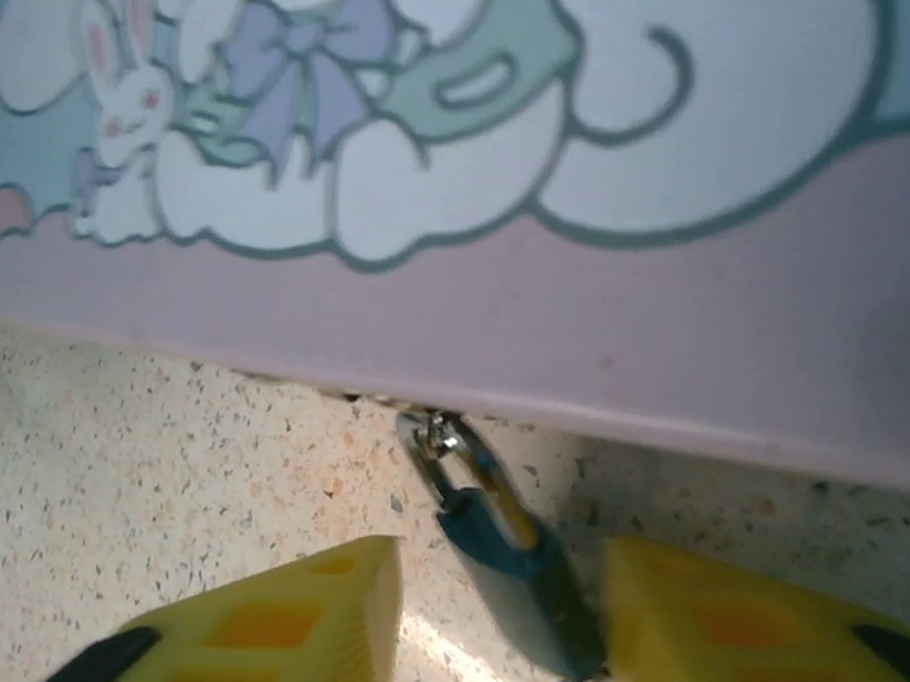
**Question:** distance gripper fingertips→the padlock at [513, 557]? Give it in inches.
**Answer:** 0.4 inches.

